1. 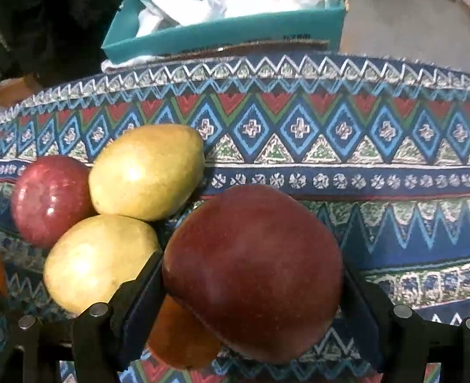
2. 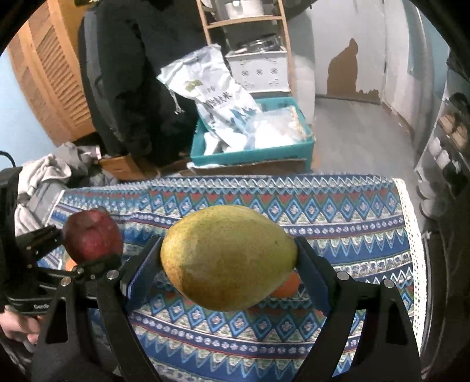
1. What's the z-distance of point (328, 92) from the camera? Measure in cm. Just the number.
119.9
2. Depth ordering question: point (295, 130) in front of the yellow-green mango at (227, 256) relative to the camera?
no
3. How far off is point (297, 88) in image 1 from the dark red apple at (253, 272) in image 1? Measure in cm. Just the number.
16.6
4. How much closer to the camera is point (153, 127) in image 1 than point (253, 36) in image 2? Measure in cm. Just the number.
47.0
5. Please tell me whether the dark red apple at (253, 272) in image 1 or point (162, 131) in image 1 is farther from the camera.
point (162, 131) in image 1
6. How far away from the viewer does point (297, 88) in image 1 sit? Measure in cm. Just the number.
19.6
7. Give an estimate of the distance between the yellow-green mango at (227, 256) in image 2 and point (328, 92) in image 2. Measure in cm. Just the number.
164.8
